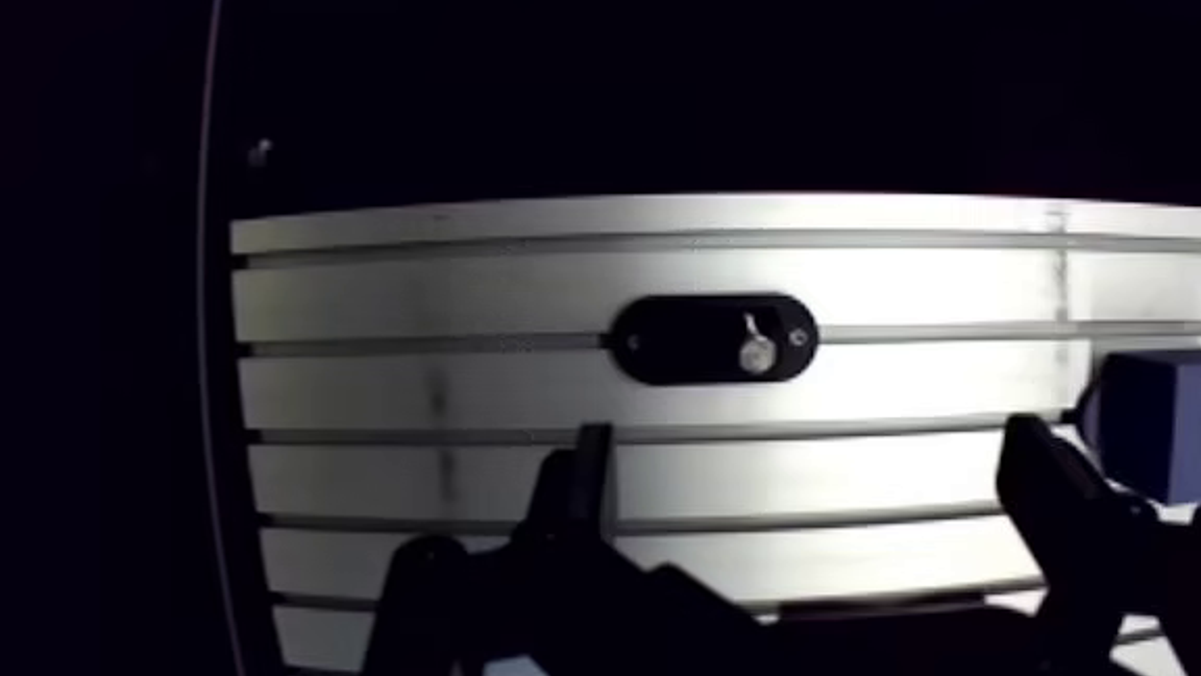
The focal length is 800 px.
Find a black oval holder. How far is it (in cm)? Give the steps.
Position in the image: (668, 341)
Edges: (603, 340), (818, 340)
Size in the image = 818 - 603 = 215 px
True size ≈ 10.9 cm
Distance = focal length * true size / size in the image = 800 * 10.9 / 215 = 40.6 cm
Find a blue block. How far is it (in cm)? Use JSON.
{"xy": [1185, 424], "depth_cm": 35.0}
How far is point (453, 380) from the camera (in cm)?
41.4
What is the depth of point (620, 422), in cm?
41.6
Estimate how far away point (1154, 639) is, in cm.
43.6
